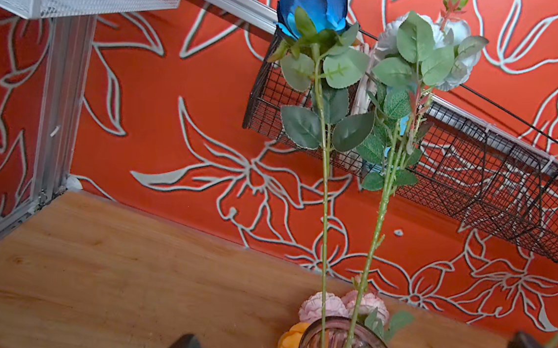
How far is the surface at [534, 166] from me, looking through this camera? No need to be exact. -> Estimated at 53 centimeters.
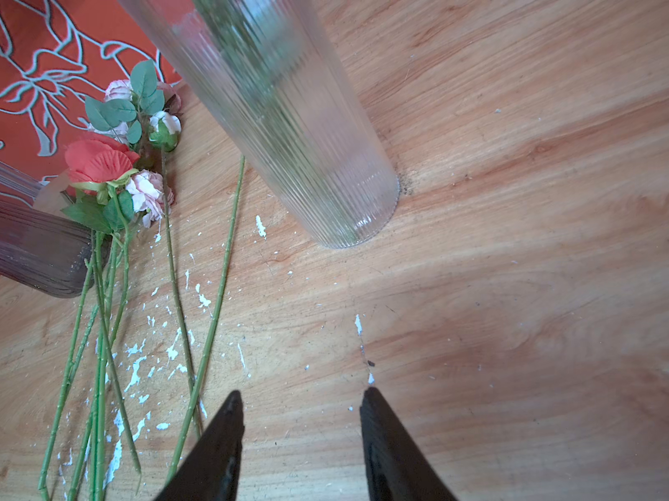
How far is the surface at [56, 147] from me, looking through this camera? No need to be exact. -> Estimated at 62 centimeters.
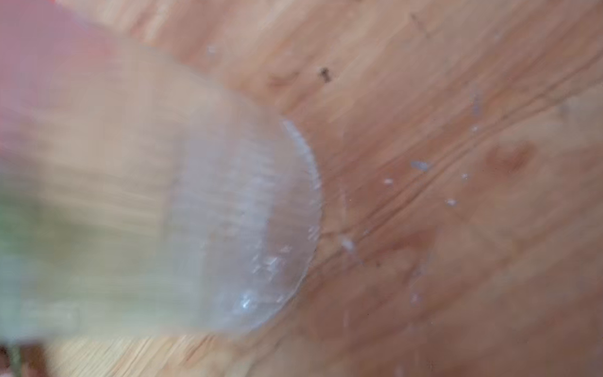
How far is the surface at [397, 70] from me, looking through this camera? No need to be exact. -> Estimated at 13 centimeters.
